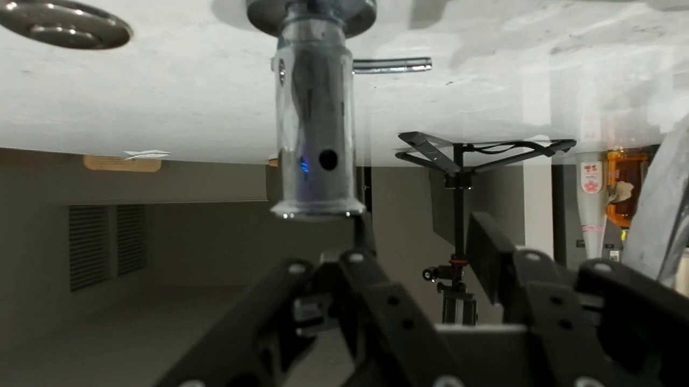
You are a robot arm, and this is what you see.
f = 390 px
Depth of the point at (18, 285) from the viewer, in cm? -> 415.6 cm
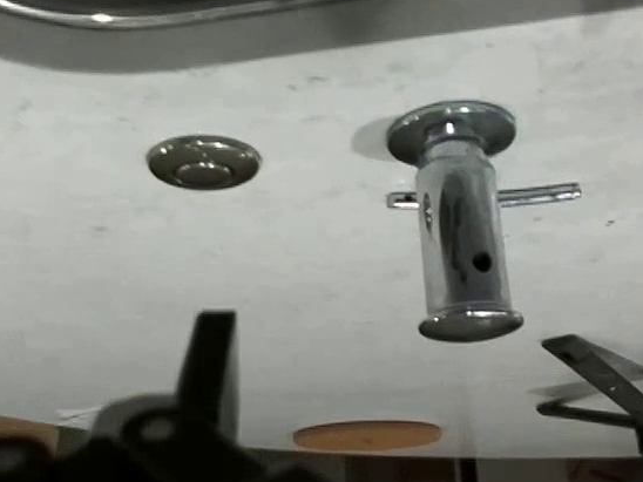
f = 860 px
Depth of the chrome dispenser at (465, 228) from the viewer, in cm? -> 31.0 cm
